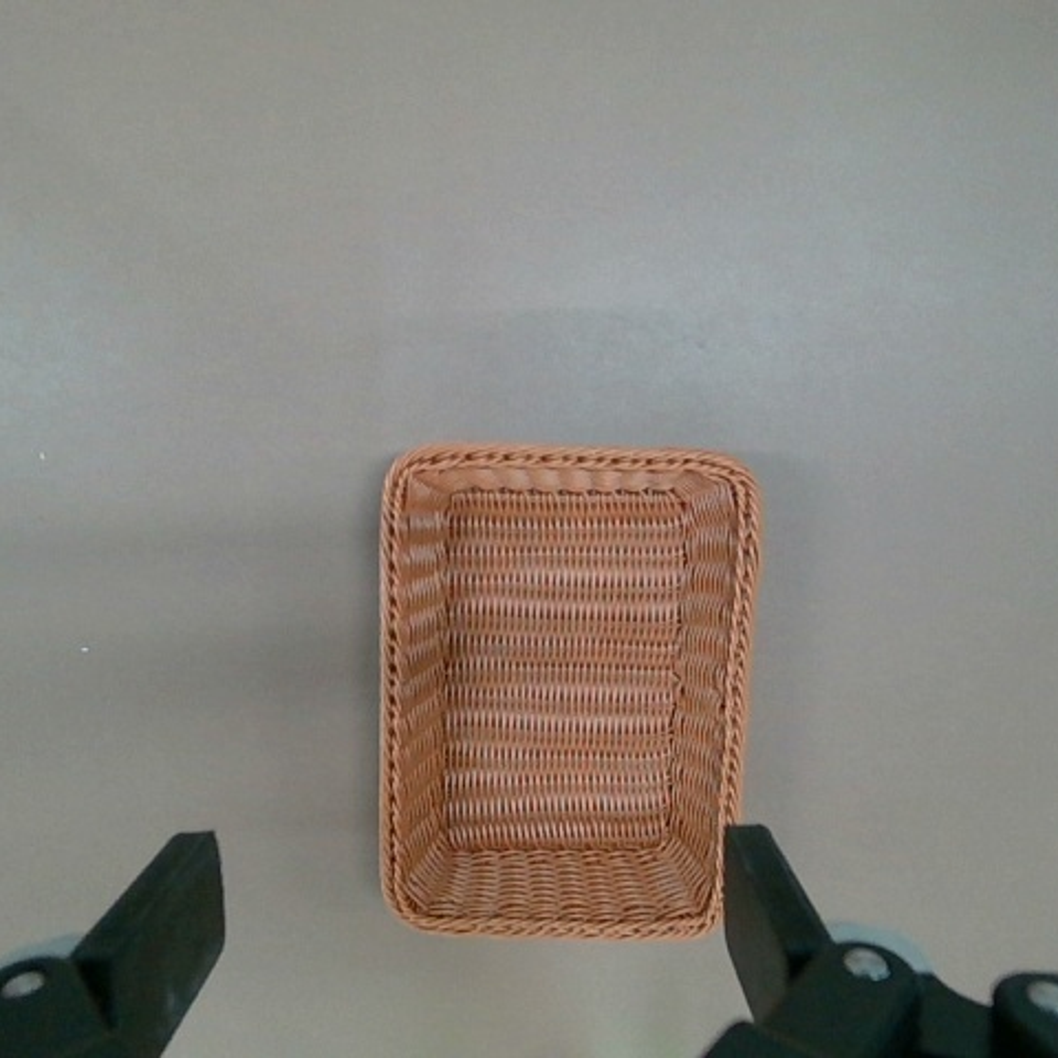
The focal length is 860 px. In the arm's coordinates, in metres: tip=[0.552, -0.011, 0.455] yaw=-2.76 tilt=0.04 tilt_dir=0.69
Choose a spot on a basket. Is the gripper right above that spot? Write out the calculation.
Basket: at (571, 585)
Going straight down, the gripper lands at: (535, 535)
Gap right in the image ~ 0.026 m
Gap up in the image ~ -0.035 m
Image right, in the arm's axes = (cos(yaw), sin(yaw)) = (cos(-2.76), sin(-2.76)) = (-0.928, -0.372)
Image up, in the arm's axes = (-sin(yaw), cos(yaw)) = (0.372, -0.928)
Move = gap right * image right + gap up * image up = 0.026 * (-0.928, -0.372) + (-0.035) * (0.372, -0.928) = (-0.037, 0.023) m
Target = tip + move = (0.552, -0.011) + (-0.037, 0.023) = (0.515, 0.012) m
Length of the move = sqrt((-0.037)**2 + 0.023**2) = 0.044 m
Lined up (within 0.02 m)? 0.044 >= 0.02, so no
